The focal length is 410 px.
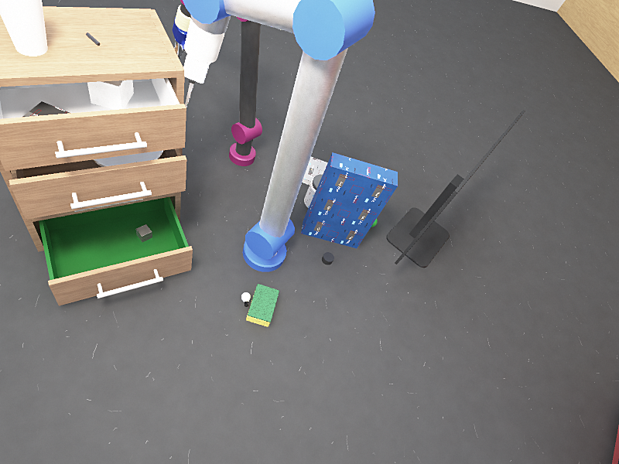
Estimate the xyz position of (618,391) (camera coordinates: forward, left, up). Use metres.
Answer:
(1.282, -0.969, -0.501)

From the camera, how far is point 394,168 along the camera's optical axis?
1.62 meters

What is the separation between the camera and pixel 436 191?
5.267ft

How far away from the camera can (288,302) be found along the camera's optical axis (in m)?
1.15

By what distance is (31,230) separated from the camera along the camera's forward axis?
976 millimetres

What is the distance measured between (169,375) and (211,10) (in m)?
0.79

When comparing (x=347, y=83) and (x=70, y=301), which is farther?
(x=347, y=83)

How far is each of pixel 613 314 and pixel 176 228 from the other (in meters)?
1.53

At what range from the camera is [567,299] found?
1.46 metres

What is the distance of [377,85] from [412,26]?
764 millimetres

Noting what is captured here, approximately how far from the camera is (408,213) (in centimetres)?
147.6

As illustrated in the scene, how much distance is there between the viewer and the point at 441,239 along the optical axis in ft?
4.75

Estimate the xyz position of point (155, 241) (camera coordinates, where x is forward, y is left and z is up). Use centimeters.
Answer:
(113.1, 42.7, -2.7)

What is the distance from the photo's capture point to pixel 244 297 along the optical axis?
3.617 feet

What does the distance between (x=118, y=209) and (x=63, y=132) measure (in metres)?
0.44

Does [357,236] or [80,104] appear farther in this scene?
[357,236]
